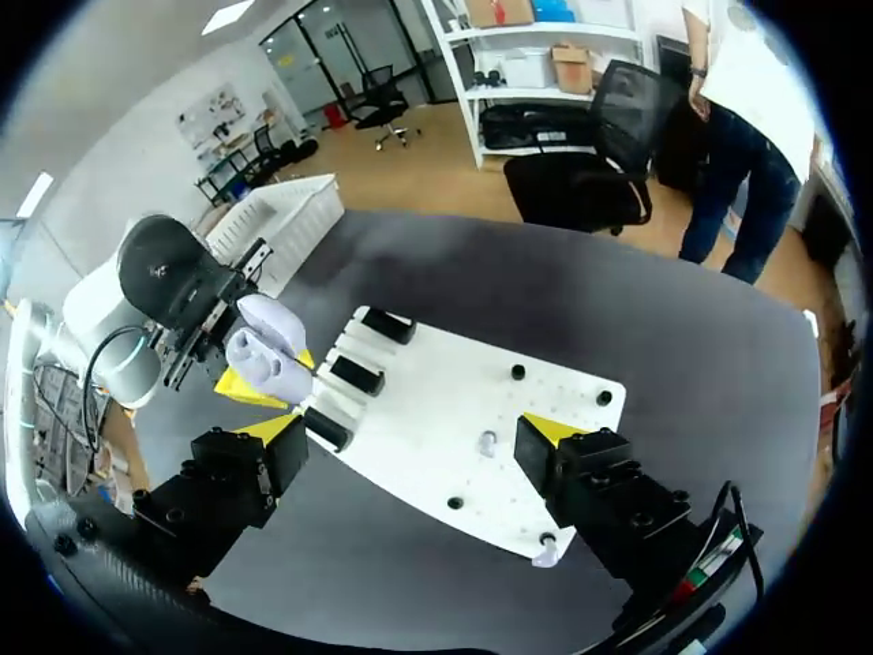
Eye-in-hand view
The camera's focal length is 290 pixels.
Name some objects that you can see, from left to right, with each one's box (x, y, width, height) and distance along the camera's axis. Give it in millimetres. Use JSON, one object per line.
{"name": "white storage box", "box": [206, 175, 139, 122], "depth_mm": 402}
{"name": "yellow plastic part", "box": [214, 351, 101, 58], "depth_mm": 133}
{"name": "white board", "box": [303, 307, 323, 251], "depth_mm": 231}
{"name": "black office chair", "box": [349, 66, 60, 85], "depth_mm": 2099}
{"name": "white metal shelf", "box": [465, 87, 128, 15], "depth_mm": 1315}
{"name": "black bag", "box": [480, 102, 113, 48], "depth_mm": 1457}
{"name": "black office chair", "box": [505, 60, 176, 176], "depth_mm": 816}
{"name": "yellow plastic part", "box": [524, 412, 65, 36], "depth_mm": 86}

